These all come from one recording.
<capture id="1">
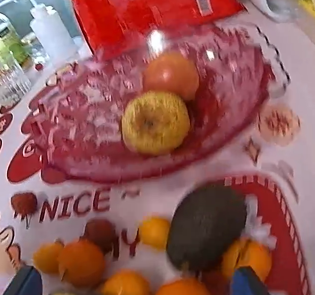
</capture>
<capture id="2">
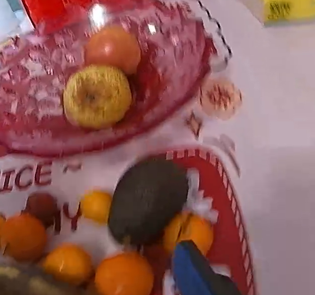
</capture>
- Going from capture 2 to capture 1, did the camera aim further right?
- no
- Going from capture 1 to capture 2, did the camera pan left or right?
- right
